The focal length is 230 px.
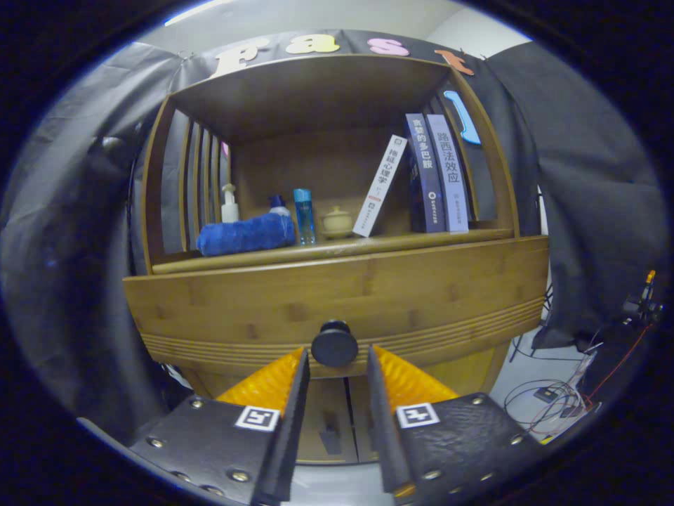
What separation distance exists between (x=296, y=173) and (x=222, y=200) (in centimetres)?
22.2

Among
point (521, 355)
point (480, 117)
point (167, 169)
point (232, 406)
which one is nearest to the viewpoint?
point (232, 406)

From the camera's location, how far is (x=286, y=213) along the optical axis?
1.840 feet

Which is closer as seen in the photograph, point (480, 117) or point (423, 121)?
point (480, 117)

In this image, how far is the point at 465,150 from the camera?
14.08 inches

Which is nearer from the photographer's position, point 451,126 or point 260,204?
point 451,126

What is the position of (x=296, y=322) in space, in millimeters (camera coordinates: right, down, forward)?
(-38, 74, 203)

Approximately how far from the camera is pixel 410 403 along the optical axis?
7.1 centimetres

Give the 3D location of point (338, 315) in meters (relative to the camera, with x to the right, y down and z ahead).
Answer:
(0.001, 0.066, 0.204)

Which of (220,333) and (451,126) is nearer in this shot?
(220,333)

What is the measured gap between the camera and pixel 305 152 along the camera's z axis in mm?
603

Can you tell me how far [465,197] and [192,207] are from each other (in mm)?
555

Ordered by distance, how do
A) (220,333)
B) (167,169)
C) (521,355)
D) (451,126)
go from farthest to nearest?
(521,355), (167,169), (451,126), (220,333)

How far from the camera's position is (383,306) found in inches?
8.05

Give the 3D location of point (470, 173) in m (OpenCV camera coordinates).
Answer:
(0.252, -0.177, 0.361)

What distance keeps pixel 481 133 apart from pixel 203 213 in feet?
1.894

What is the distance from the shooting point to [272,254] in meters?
0.280

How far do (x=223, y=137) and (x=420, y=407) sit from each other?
0.723 m

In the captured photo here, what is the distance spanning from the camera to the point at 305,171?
610mm

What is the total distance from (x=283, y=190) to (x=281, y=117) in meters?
0.241

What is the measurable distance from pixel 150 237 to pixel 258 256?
18.7 centimetres

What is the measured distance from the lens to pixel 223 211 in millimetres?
518

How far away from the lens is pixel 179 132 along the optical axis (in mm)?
564
